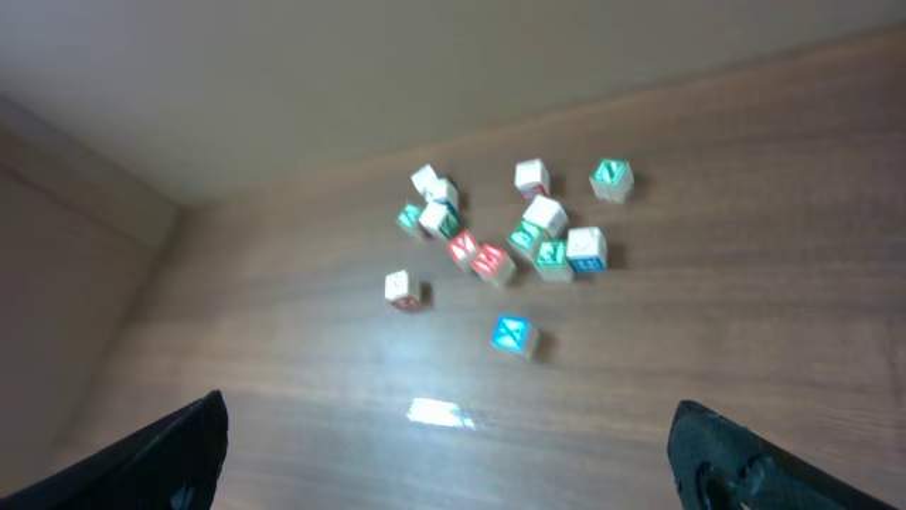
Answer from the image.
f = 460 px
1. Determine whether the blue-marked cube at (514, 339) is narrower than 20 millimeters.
No.
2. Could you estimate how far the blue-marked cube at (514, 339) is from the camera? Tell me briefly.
From where the picture was taken, the blue-marked cube at (514, 339) is about 419 millimeters away.
